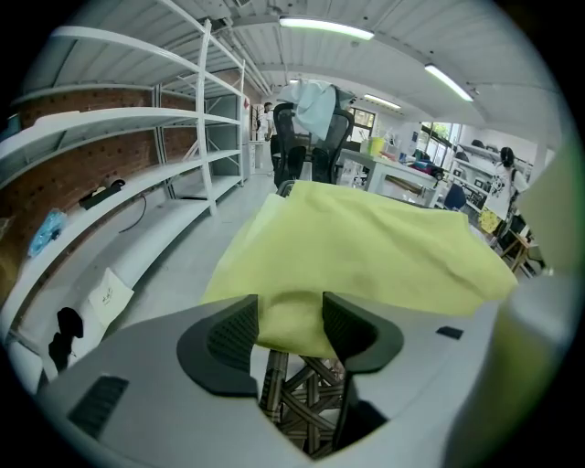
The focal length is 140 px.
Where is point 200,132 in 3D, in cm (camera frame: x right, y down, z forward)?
(-78.7, -84.8, 92.9)

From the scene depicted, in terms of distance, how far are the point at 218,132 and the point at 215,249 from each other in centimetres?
190.3

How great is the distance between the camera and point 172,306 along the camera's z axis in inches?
23.44

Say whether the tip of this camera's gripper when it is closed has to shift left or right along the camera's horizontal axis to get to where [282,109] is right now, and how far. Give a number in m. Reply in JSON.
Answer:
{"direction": "left", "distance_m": 0.056}

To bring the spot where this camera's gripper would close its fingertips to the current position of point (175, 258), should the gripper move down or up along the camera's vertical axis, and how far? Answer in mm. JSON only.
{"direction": "down", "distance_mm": 169}

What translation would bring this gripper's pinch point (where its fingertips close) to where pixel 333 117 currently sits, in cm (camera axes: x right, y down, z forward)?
(25.1, -73.7, 57.1)

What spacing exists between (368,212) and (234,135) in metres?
2.361

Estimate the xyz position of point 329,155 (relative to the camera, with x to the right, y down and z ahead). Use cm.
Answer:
(28.1, -53.4, 90.6)

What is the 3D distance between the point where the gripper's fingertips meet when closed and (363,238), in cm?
12.0

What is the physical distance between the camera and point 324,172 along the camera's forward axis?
98.8cm

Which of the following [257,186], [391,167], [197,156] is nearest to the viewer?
[391,167]

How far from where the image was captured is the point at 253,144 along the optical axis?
2841 millimetres

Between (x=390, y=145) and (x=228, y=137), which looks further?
(x=228, y=137)

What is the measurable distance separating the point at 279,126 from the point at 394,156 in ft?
2.379

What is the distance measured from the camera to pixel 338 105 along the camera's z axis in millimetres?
681

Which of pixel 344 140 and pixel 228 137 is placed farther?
pixel 228 137

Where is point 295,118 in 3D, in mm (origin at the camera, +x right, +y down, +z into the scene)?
(27, -584, 606)

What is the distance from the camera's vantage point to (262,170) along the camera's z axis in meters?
3.265

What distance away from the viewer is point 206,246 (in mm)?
1029

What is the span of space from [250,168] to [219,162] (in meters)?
0.843

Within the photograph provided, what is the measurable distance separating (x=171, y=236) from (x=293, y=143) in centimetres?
112.6

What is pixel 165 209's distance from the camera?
1.089 m

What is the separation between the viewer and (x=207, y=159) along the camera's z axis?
112.2 cm

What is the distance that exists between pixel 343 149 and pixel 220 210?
144.7cm

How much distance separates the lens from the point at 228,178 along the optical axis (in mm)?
1955

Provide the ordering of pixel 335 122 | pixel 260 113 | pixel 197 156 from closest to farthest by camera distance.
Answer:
pixel 335 122
pixel 197 156
pixel 260 113

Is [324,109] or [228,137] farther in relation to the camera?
[228,137]
